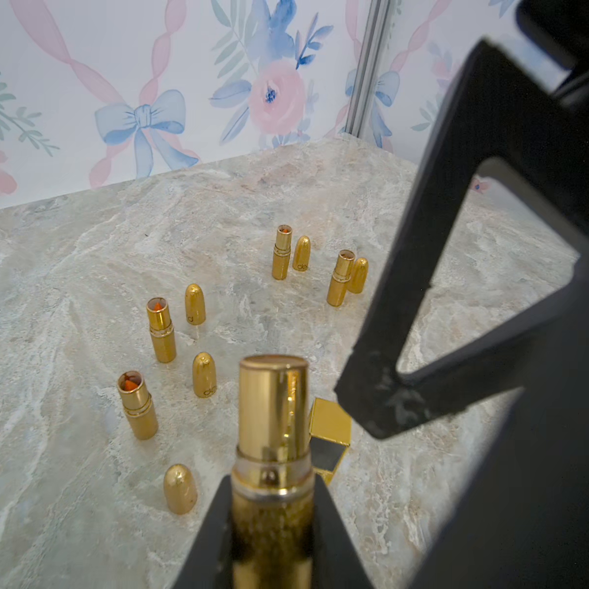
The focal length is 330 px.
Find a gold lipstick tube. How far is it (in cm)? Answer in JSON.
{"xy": [271, 475], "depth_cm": 7.0}
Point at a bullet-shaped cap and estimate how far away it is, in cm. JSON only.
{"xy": [179, 479], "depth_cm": 19.5}
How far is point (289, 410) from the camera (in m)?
0.072
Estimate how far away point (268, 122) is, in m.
0.662
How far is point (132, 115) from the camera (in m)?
0.505
